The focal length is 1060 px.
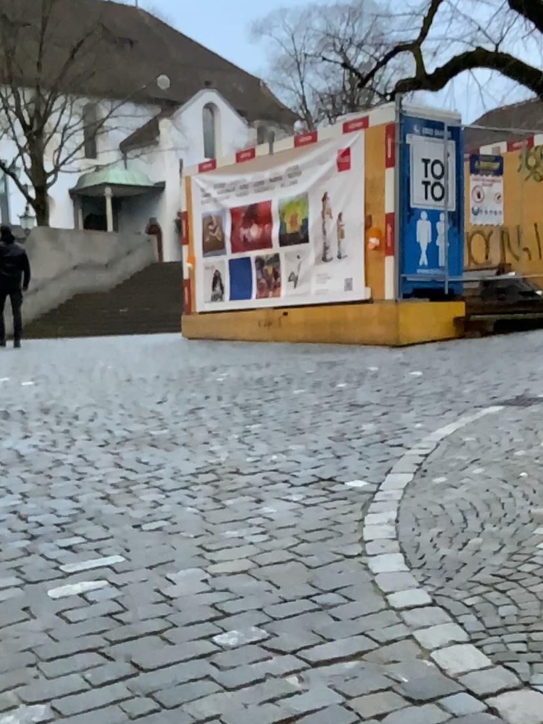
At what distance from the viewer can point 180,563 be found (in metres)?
4.31

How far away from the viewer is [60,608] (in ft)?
12.5

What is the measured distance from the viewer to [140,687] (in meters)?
3.09

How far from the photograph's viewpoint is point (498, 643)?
3.33 meters

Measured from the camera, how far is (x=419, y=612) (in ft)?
12.0
